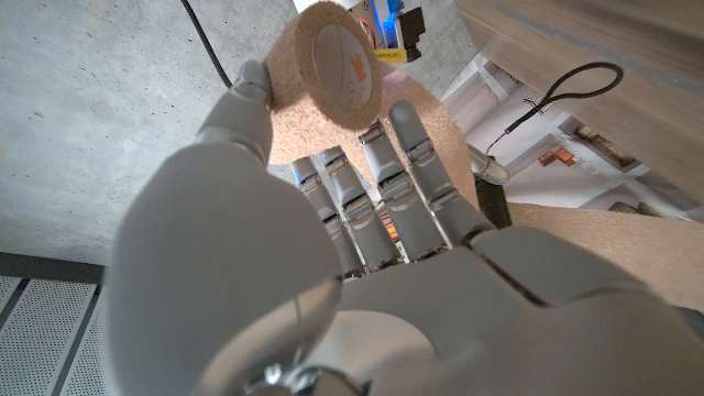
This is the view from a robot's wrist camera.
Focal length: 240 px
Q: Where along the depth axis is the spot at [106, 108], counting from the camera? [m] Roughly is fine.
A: Close to 0.65 m.
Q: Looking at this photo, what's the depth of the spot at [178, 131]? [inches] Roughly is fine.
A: That's 29 in.
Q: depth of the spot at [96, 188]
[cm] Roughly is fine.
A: I'd say 80 cm.
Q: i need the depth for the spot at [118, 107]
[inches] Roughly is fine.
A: Estimated at 26 in.
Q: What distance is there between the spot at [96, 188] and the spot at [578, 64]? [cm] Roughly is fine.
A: Estimated: 130 cm.
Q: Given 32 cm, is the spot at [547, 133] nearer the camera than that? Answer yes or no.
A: no
